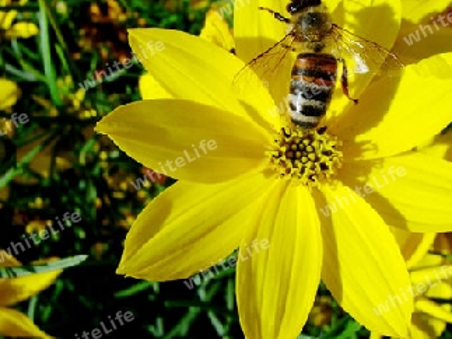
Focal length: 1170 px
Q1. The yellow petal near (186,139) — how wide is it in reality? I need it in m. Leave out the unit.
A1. 0.008

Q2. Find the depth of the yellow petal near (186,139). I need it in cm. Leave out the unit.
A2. 11.5

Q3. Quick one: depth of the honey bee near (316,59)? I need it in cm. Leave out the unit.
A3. 12.0

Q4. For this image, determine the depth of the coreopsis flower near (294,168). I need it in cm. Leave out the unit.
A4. 12.4

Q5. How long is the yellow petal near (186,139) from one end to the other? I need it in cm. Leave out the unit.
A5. 1.7

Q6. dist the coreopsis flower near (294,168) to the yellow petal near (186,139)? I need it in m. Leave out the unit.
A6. 0.014

